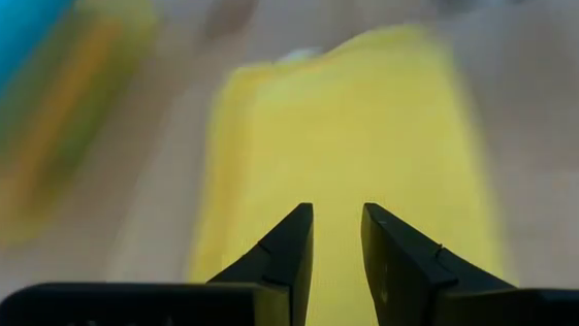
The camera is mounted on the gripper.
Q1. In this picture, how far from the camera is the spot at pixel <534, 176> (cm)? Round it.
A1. 17 cm

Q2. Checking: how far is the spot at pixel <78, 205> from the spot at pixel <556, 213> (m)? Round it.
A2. 0.28 m

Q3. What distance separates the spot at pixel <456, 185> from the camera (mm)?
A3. 180 mm

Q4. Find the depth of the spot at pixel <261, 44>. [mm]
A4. 278 mm

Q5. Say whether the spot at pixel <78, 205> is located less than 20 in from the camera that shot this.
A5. yes

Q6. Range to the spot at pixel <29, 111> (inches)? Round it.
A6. 9 in

